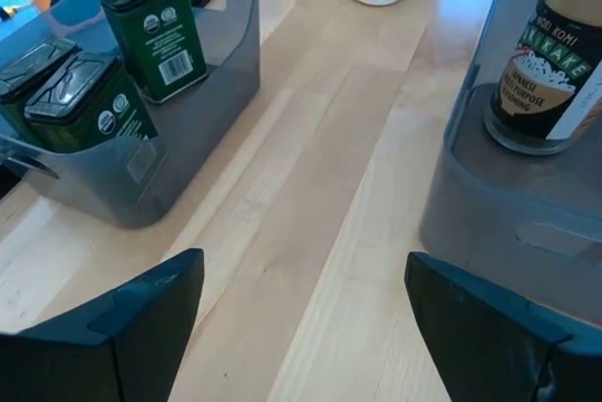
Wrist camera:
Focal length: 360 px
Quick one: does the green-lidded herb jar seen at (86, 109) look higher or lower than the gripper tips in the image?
higher
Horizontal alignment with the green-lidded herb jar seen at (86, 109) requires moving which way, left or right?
left
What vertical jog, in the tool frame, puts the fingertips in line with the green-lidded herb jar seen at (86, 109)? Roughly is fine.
up 4 cm
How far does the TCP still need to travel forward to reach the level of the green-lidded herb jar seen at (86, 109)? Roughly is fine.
10 cm
